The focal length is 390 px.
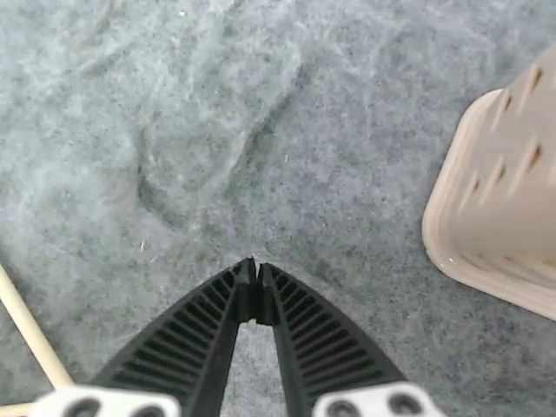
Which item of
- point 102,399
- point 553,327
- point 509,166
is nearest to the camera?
point 102,399

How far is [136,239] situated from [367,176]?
90 millimetres

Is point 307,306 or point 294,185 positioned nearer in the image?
point 307,306

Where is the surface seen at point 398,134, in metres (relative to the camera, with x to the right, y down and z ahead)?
(0.046, -0.026, 0.146)

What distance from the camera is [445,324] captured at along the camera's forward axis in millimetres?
138

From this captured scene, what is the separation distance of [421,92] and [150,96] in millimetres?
104

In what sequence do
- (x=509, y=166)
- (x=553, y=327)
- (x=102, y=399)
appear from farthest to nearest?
(x=553, y=327)
(x=509, y=166)
(x=102, y=399)

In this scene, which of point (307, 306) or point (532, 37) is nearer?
point (307, 306)

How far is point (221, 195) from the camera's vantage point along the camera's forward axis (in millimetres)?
150

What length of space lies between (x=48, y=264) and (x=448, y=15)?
17.9 centimetres

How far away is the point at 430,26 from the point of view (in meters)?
0.149

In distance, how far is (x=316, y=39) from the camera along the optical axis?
0.153 m

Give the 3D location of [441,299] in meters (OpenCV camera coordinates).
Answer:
(0.059, 0.033, 0.139)

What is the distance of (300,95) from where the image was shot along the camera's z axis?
152mm

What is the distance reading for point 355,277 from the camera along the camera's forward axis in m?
0.142

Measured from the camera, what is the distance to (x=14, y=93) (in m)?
0.163

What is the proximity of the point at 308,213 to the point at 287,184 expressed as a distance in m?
0.014

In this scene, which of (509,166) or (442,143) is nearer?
(509,166)

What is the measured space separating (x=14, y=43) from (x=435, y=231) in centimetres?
18.4

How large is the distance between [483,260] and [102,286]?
13.1 cm

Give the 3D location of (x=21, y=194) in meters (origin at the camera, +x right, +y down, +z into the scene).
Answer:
(-0.100, -0.004, 0.157)

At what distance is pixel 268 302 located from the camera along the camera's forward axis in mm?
115

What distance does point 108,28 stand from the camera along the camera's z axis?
0.531 ft
